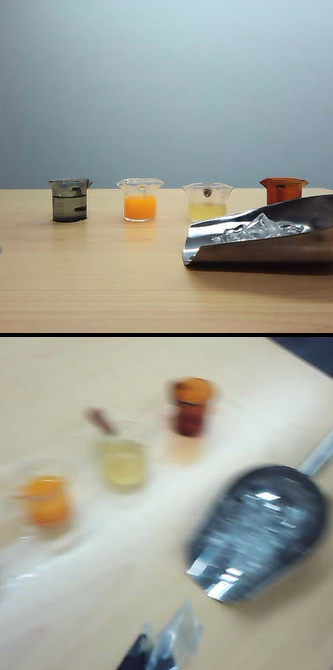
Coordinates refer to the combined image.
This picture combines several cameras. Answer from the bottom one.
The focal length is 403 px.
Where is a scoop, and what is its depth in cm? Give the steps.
Location: (258, 533)
Edge pixels: (249, 470), (311, 551)
Apparent size = √((311 − 249)² + (551 − 470)²) = 102 px
Real size ≈ 11.4 cm
Distance from the camera = focal length × real size ÷ apparent size = 403 × 11.4 ÷ 102 = 45.0 cm
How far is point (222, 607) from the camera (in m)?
0.419
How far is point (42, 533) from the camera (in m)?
0.454
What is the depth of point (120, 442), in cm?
52.4
